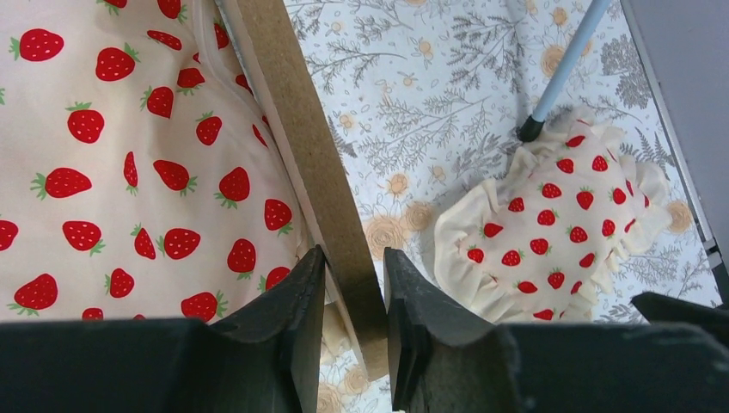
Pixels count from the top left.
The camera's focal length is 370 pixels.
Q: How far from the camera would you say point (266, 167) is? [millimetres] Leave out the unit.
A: 198
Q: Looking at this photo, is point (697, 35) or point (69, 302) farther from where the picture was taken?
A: point (697, 35)
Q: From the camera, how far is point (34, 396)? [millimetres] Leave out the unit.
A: 29
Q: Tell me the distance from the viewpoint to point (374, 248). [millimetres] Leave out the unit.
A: 370
